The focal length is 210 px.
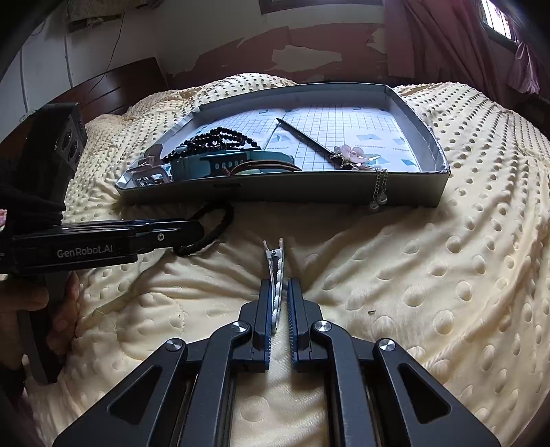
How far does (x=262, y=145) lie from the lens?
0.741ft

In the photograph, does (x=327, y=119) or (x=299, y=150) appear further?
(x=327, y=119)

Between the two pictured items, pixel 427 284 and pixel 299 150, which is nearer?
pixel 427 284

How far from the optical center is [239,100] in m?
0.321

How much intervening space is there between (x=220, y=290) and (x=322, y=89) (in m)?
0.326

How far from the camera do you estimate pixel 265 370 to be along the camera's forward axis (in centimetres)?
6.6

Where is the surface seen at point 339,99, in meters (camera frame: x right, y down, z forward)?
(0.099, -0.208, 0.274)

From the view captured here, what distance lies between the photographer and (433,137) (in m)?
0.129

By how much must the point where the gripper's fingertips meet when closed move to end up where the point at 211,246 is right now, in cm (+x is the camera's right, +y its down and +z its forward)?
(-4.4, -2.7, 0.5)

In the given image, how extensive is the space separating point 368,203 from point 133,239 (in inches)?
5.76

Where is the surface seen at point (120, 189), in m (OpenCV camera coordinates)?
(-0.184, -0.050, 0.195)

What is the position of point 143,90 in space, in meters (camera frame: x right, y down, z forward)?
(-0.905, -0.968, 0.981)

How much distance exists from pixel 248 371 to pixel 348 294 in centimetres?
5.4

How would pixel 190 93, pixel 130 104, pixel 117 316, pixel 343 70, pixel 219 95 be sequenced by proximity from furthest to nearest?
1. pixel 130 104
2. pixel 343 70
3. pixel 190 93
4. pixel 219 95
5. pixel 117 316

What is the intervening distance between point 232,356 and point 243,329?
13mm

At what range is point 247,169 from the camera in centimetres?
14.1

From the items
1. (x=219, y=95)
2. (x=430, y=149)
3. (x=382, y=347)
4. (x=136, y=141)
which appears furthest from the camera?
(x=219, y=95)

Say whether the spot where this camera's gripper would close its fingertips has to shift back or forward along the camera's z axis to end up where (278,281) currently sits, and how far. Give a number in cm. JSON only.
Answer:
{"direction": "back", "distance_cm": 2.4}

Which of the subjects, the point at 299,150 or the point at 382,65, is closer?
the point at 299,150

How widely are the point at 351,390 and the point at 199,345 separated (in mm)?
58

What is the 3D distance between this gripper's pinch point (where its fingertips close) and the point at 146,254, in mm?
102

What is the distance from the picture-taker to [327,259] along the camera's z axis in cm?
10.7

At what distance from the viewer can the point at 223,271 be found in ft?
0.386

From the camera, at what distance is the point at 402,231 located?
107 millimetres

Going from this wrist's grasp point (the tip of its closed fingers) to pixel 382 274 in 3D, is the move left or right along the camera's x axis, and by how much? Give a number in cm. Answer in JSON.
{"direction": "right", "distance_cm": 5.0}

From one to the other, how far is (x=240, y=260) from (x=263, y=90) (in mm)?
316

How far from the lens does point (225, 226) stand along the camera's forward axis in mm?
142
